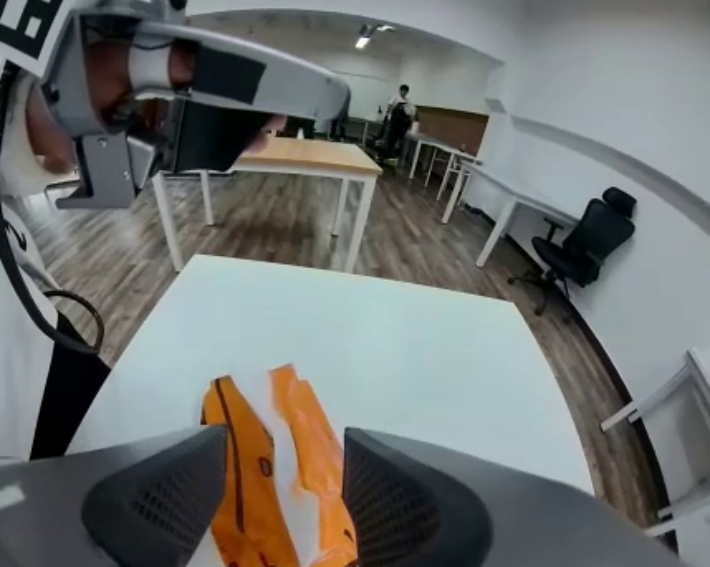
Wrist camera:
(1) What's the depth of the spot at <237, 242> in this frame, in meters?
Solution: 1.692 meters.
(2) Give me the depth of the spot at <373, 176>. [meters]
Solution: Roughly 1.139 meters from the viewpoint.
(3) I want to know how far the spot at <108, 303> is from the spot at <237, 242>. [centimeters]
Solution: The distance is about 98.7 centimeters.
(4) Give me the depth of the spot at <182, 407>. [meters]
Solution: 0.180 meters, roughly.
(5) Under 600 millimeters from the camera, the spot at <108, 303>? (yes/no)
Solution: No.
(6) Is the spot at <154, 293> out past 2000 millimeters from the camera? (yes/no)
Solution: No.
